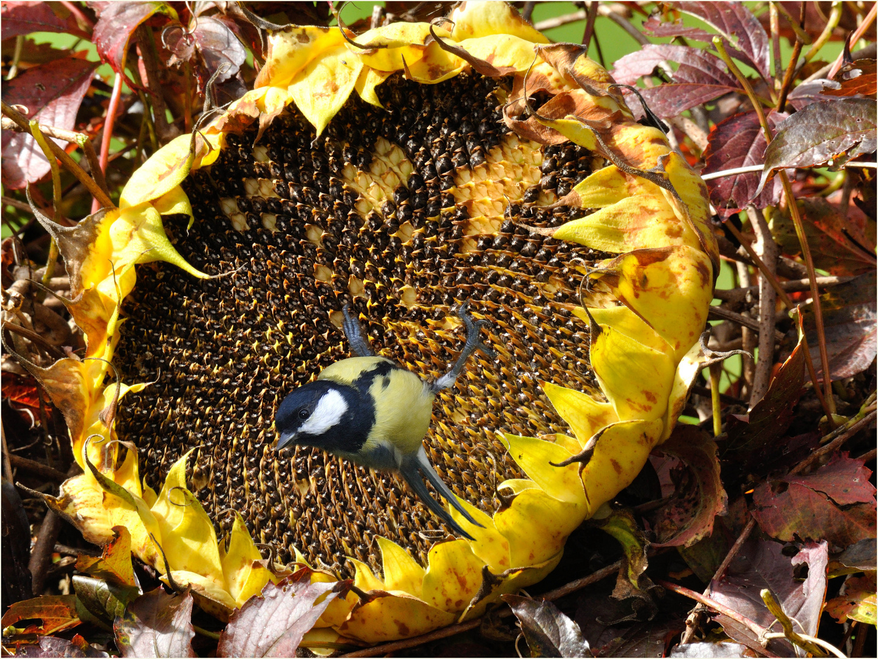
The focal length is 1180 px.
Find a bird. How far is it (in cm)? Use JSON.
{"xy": [377, 412], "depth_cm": 47.6}
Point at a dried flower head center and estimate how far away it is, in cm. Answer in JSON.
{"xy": [396, 270], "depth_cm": 49.7}
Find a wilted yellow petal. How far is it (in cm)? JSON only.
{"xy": [629, 227], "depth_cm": 46.1}
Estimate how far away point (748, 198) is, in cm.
52.8
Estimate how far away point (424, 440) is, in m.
0.50
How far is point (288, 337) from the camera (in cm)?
51.4
